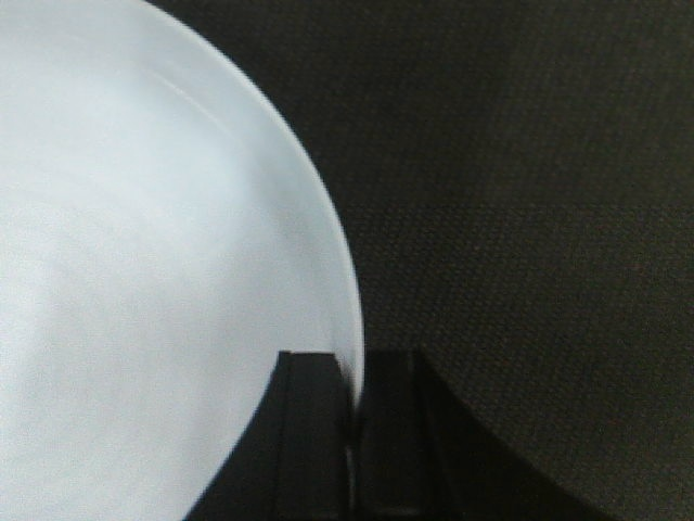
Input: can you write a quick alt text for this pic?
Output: a close-up of a round white dish on a dark woven surface, with dark gripper fingers at the bottom edge.
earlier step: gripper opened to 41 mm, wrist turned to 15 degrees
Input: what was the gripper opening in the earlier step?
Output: 41 mm
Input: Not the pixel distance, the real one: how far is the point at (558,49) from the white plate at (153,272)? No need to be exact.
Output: 126 mm
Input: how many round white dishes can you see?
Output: there's just one, and it's partly cut off by the frame.
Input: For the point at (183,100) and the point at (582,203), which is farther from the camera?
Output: the point at (582,203)
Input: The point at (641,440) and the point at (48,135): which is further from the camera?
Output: the point at (641,440)
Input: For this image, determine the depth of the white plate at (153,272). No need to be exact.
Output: 139 mm
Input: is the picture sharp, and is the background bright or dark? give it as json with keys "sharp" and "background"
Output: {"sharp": false, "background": "dark"}
